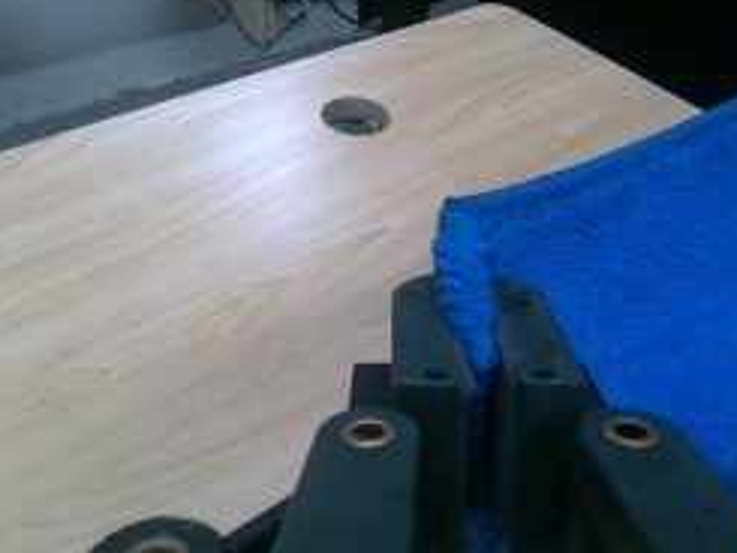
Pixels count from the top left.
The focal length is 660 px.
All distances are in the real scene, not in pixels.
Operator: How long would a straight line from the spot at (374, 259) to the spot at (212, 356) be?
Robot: 107 mm
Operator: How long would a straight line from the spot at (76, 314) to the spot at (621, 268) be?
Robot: 275 mm
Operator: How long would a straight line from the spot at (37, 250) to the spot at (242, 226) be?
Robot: 108 mm
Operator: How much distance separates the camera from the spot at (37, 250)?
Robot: 355 mm
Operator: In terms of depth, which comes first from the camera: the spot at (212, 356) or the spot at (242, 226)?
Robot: the spot at (212, 356)
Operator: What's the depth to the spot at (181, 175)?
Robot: 408 mm
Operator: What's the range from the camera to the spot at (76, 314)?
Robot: 328 mm
